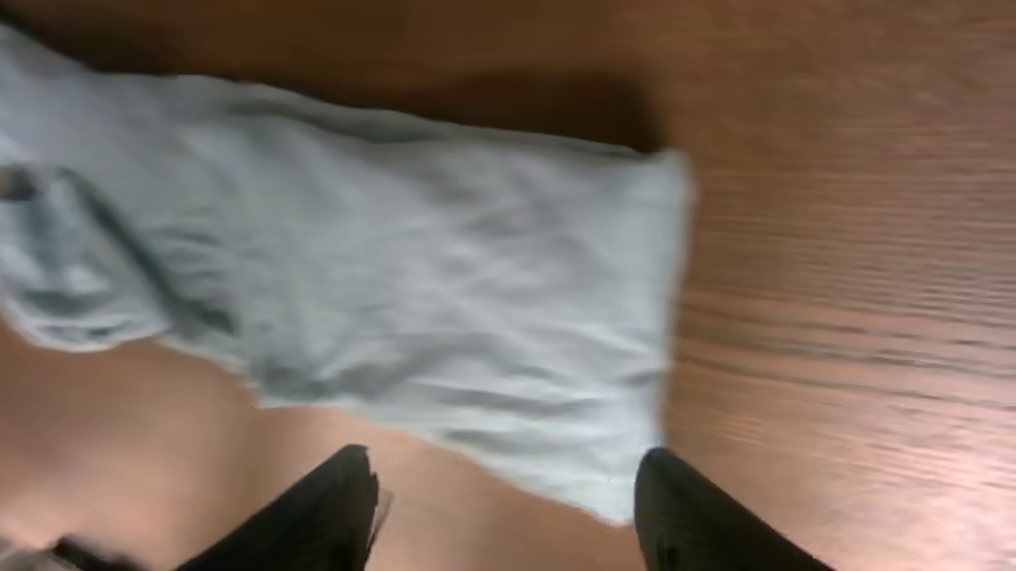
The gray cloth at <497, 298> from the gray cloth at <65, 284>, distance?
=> 28.6 cm
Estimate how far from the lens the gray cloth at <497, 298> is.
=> 20.0 cm
